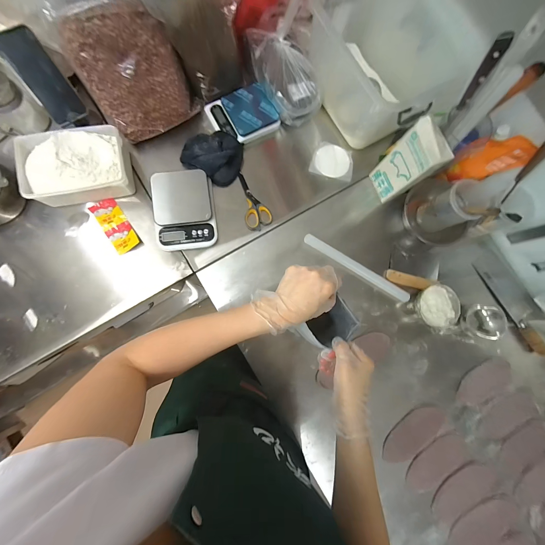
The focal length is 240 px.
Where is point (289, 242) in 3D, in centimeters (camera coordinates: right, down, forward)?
(4.6, -8.0, 64.8)

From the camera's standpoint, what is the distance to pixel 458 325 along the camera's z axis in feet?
2.21

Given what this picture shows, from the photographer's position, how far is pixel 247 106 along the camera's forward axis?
2.133 ft

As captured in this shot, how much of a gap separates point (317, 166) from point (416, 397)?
0.69m

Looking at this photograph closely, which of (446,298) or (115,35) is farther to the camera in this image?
(446,298)

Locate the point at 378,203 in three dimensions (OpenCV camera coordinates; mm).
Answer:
(317, -207, 725)

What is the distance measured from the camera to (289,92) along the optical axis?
0.63 m

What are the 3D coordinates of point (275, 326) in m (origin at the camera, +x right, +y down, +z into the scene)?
(0.004, 0.077, 0.342)

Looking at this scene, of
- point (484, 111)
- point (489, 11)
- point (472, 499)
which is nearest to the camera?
point (484, 111)

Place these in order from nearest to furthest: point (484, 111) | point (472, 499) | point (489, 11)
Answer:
point (484, 111) < point (489, 11) < point (472, 499)

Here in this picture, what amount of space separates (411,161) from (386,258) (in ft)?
0.82

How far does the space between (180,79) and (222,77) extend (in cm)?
11.8

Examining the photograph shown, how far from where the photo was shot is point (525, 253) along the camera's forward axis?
65.9cm

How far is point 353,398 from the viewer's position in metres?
0.35

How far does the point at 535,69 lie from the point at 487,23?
171 mm

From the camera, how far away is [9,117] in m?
0.58

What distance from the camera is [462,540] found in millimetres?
612

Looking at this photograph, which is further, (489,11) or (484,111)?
(489,11)

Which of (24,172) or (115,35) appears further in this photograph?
(24,172)

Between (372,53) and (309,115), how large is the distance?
0.29 m

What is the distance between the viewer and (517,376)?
0.69 meters

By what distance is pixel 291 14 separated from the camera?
0.57 meters

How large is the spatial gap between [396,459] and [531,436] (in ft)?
1.25
